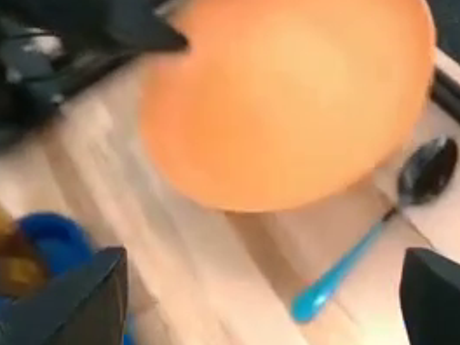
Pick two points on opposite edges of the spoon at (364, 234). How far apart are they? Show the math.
Actual size ~ 20.0 cm
Opposite edges: (291, 308), (456, 143)
Size in pixels = sqrt((456 - 291)**2 + (308 - 143)**2) = 233 px
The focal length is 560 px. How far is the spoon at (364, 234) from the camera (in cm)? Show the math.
Distance from the camera = focal length * actual size / size in pixels = 560 * 20.0 / 233 = 48.1 cm
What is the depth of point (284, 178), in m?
0.443
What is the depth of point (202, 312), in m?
0.498
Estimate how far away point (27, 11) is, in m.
0.434
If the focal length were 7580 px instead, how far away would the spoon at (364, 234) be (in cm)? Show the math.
Distance from the camera = focal length * actual size / size in pixels = 7580 * 20.0 / 233 = 650.6 cm
